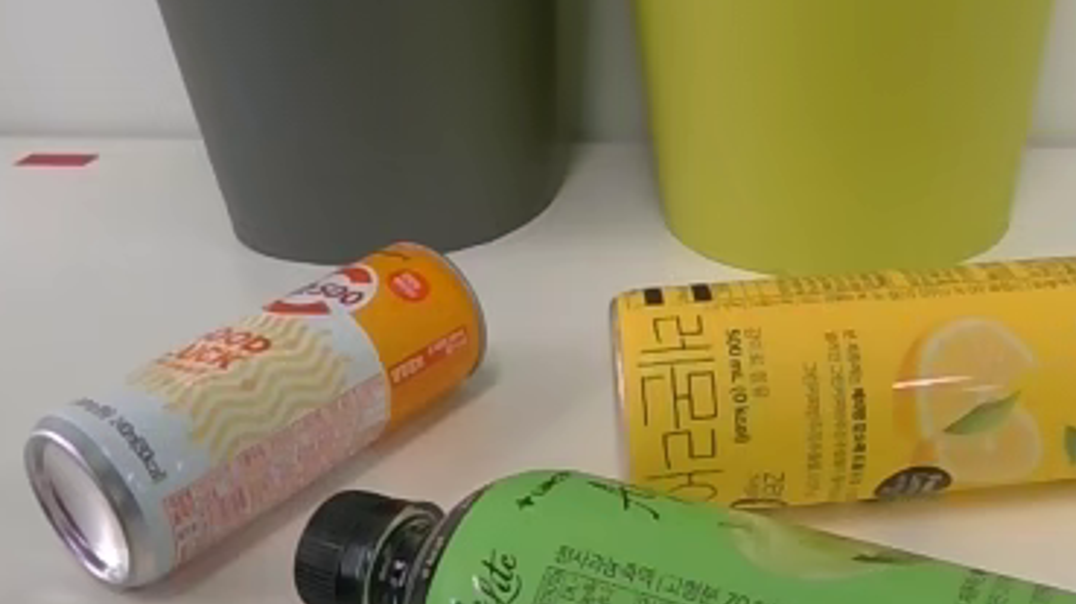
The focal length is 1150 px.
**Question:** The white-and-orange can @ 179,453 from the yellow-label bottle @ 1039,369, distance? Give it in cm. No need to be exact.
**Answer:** 23 cm

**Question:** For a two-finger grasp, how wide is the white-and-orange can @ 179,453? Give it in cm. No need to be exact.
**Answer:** 5 cm

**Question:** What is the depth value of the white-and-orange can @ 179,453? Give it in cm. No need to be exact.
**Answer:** 30 cm

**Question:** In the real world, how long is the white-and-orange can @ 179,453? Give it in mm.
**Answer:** 138 mm

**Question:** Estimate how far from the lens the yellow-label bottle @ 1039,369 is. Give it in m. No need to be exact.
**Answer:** 0.30 m

